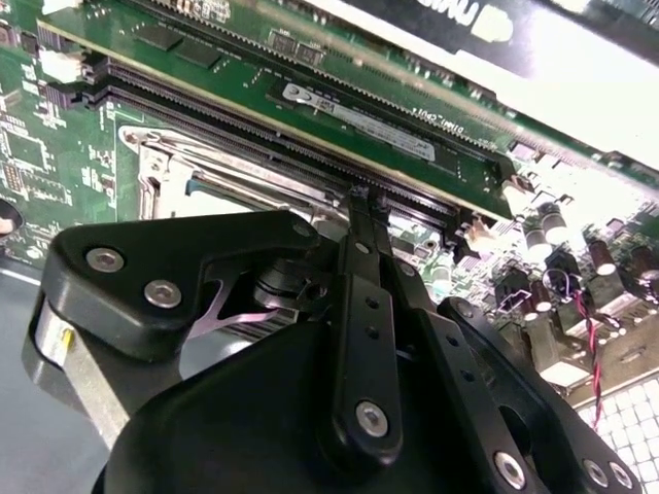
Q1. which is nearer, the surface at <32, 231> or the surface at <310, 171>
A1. the surface at <310, 171>

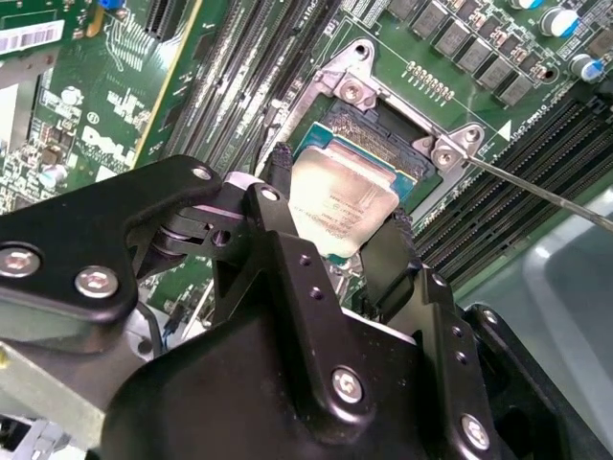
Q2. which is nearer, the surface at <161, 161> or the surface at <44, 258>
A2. the surface at <44, 258>

